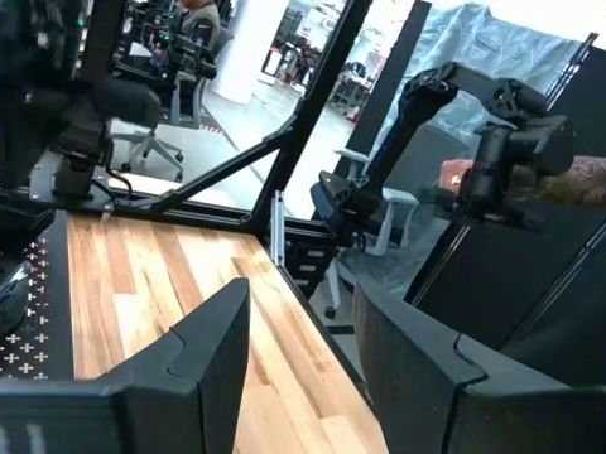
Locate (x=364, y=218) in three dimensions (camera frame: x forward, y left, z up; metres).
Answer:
(0.999, -0.145, 0.020)

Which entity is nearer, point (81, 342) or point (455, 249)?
point (81, 342)

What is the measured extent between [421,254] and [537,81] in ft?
3.59

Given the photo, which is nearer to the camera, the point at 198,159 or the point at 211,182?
the point at 211,182

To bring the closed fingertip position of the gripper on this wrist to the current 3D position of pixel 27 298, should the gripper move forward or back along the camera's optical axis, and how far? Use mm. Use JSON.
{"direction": "forward", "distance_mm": 142}

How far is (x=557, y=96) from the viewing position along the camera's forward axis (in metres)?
2.13

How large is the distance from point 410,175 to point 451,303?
0.80m

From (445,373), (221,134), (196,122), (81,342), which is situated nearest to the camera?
(445,373)

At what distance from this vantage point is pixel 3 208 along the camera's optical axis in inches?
12.04

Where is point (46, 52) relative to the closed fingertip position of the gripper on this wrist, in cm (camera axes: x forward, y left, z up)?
(15.8, 17.9, 14.1)

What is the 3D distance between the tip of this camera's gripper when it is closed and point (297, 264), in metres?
0.86

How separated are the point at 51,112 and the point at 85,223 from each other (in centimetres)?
39.3

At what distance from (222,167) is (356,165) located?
2069mm

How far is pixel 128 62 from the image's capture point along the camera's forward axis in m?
2.10

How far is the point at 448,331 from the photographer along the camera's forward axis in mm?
79

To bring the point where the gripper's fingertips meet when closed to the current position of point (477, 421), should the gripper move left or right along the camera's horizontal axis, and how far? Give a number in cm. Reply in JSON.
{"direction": "right", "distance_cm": 2.2}

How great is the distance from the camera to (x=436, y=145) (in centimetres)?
241.5

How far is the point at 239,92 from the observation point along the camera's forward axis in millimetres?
4864

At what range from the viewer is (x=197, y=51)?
63.87 inches

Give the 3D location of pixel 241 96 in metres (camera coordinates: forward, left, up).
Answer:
(4.914, 0.750, 1.581)

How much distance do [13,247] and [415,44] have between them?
8.953 feet

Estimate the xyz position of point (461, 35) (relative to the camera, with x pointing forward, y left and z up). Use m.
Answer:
(2.421, -0.907, 1.102)

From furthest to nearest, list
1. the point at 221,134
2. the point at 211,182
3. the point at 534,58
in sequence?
1. the point at 221,134
2. the point at 534,58
3. the point at 211,182

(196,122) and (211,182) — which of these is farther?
(196,122)

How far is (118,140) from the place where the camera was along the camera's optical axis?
3.00m

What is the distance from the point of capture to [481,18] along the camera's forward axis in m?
2.35

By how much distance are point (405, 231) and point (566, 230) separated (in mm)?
764
